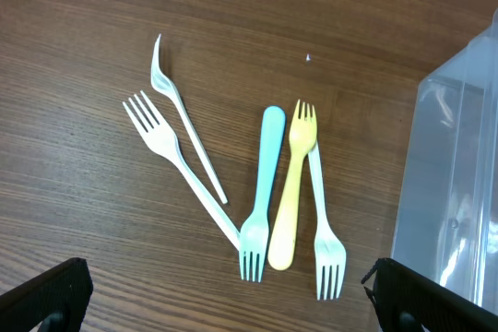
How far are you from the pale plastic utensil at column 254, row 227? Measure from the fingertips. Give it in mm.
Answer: 168
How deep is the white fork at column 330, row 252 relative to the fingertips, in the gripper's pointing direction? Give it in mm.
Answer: 131
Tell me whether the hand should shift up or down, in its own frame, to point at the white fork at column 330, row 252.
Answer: down
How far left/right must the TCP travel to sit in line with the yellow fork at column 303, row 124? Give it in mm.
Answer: 66 to the right
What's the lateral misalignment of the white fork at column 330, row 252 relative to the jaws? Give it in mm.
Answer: 85 to the right
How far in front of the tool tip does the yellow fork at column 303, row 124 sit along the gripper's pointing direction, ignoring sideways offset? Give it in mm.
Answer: 201
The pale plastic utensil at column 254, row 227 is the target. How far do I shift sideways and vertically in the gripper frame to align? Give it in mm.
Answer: 19 to the right; 90 down
